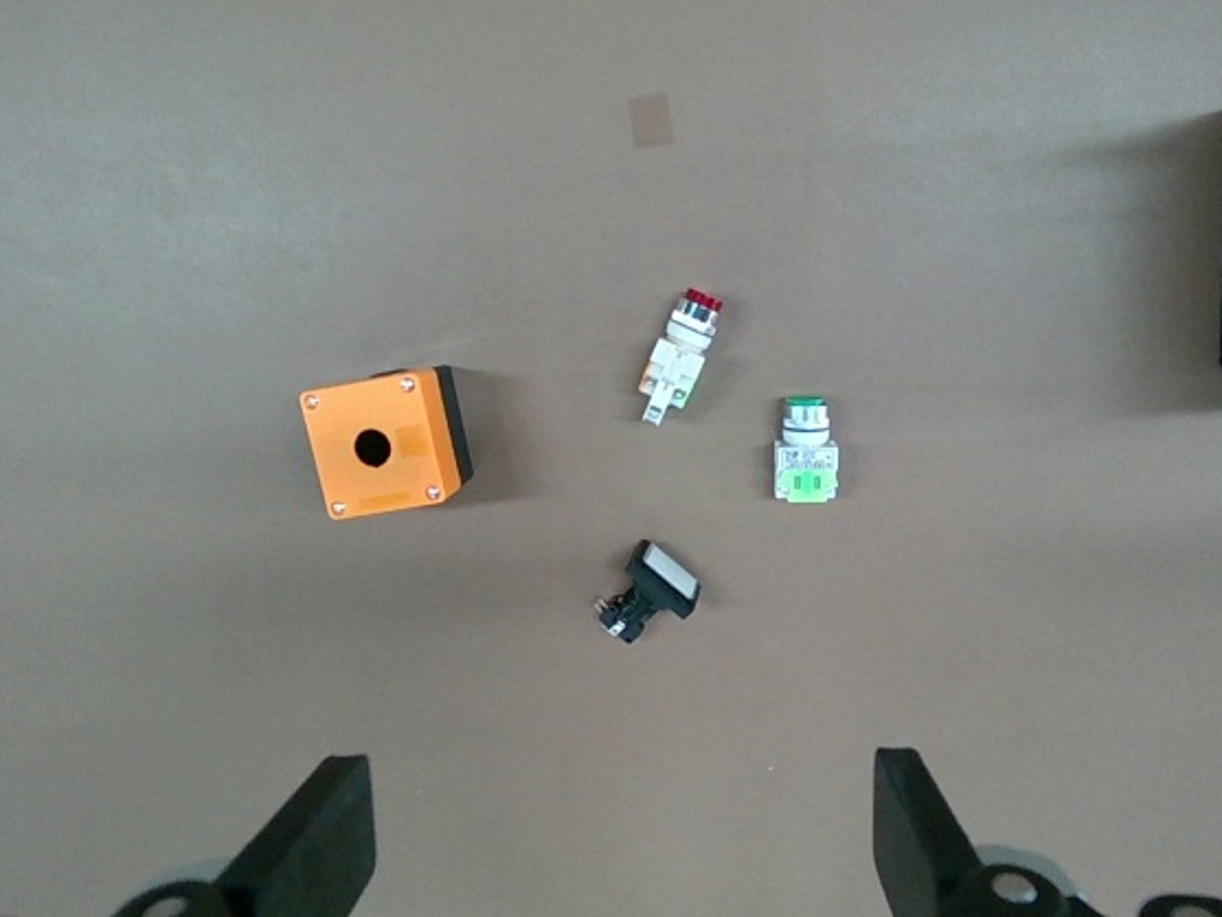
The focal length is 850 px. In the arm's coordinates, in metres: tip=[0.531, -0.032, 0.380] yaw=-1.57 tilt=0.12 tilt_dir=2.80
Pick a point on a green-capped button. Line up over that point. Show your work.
Green-capped button: pixel (806, 453)
Going straight down, the gripper lands at: (690, 428)
Error right in the picture ~ 0.071 m
Error up in the picture ~ -0.010 m
Picture right, in the arm's axes = (cos(yaw), sin(yaw)) = (cos(-1.57), sin(-1.57)) = (0.001, -1.000)
Picture up, in the arm's axes = (-sin(yaw), cos(yaw)) = (1.000, 0.001)
Move = error right * picture right + error up * picture up = 0.071 * (0.001, -1.000) + (-0.010) * (1.000, 0.001) = (-0.010, -0.071) m
New position = tip + move = (0.531, -0.032) + (-0.010, -0.071) = (0.521, -0.103) m
Distance to move = sqrt((-0.010)**2 + (-0.071)**2) = 0.072 m
Lined up already (within 0.02 m)? 0.072 >= 0.02, so no
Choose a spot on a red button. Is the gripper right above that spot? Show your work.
Red button: pixel (681, 349)
Going straight down, the gripper lands at: (690, 428)
Error right in the picture ~ -0.004 m
Error up in the picture ~ 0.053 m
Picture right, in the arm's axes = (cos(yaw), sin(yaw)) = (cos(-1.57), sin(-1.57)) = (0.001, -1.000)
Picture up, in the arm's axes = (-sin(yaw), cos(yaw)) = (1.000, 0.001)
Move = error right * picture right + error up * picture up = -0.004 * (0.001, -1.000) + 0.053 * (1.000, 0.001) = (0.053, 0.004) m
New position = tip + move = (0.531, -0.032) + (0.053, 0.004) = (0.584, -0.028) m
Distance to move = sqrt(0.053**2 + 0.004**2) = 0.053 m
Lined up (within 0.02 m)? 0.053 >= 0.02, so no
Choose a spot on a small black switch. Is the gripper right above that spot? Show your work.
Small black switch: pixel (650, 593)
Going straight down, the gripper lands at: (690, 428)
Error right in the picture ~ -0.025 m
Error up in the picture ~ -0.097 m
Picture right, in the arm's axes = (cos(yaw), sin(yaw)) = (cos(-1.57), sin(-1.57)) = (0.001, -1.000)
Picture up, in the arm's axes = (-sin(yaw), cos(yaw)) = (1.000, 0.001)
Move = error right * picture right + error up * picture up = -0.025 * (0.001, -1.000) + (-0.097) * (1.000, 0.001) = (-0.097, 0.025) m
New position = tip + move = (0.531, -0.032) + (-0.097, 0.025) = (0.434, -0.007) m
Distance to move = sqrt((-0.097)**2 + 0.025**2) = 0.100 m
Lined up (within 0.02 m)? 0.100 >= 0.02, so no
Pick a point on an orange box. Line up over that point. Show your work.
Orange box: pixel (380, 444)
Going straight down, the gripper lands at: (690, 428)
Error right in the picture ~ -0.180 m
Error up in the picture ~ 0.002 m
Picture right, in the arm's axes = (cos(yaw), sin(yaw)) = (cos(-1.57), sin(-1.57)) = (0.001, -1.000)
Picture up, in the arm's axes = (-sin(yaw), cos(yaw)) = (1.000, 0.001)
Move = error right * picture right + error up * picture up = -0.180 * (0.001, -1.000) + 0.002 * (1.000, 0.001) = (0.002, 0.180) m
New position = tip + move = (0.531, -0.032) + (0.002, 0.180) = (0.533, 0.148) m
Distance to move = sqrt(0.002**2 + 0.180**2) = 0.180 m
Lined up already (within 0.02 m)? 0.180 >= 0.02, so no
